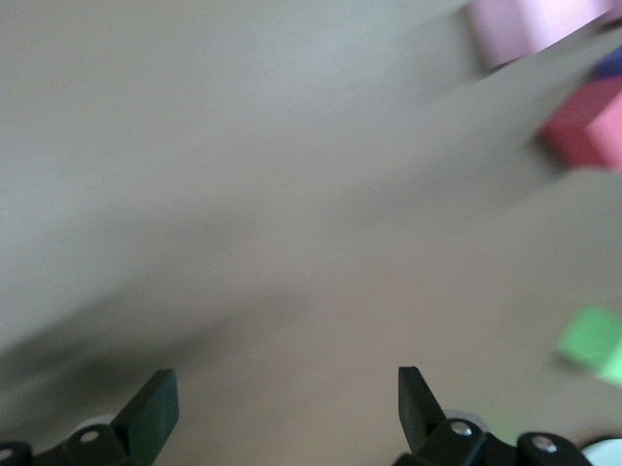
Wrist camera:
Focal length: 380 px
[request] Work out how far the point at <376, 153> is from the camera's viewpoint. Report lengths in centimetres.
[reply] ~34.6 cm
[request] what is distance of the point at <81, 349> to the camera
Report lengths in centimetres.
[reply] ~33.3 cm
[request] Tell me the distance from the camera to the point at <15, 149>. Report lengths in centimetres.
[reply] ~29.0 cm
[request] distance camera the point at <372, 252>
Report lengths in centimetres.
[reply] ~36.7 cm
[request] depth from camera for the point at <114, 408>
Report lengths in centimetres.
[reply] ~35.2 cm
[request] Between the point at <114, 408> and the point at <376, 153>, what's the distance? Report lengths in centimetres.
[reply] ~34.3 cm
